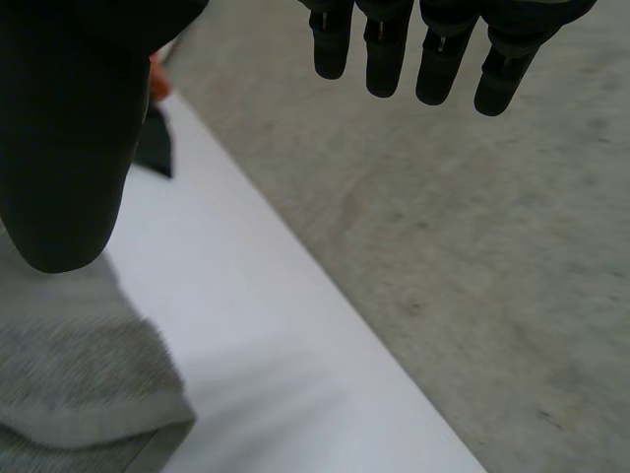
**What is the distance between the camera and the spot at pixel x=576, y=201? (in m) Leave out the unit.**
0.472

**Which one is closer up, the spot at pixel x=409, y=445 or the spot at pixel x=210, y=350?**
spot at pixel x=210, y=350

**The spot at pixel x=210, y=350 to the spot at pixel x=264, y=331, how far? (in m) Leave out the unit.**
0.082

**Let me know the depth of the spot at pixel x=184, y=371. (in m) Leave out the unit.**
0.298

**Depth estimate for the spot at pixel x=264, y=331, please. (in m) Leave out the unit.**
0.405

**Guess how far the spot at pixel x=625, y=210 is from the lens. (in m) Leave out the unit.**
0.446

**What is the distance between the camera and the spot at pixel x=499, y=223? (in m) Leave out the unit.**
0.515

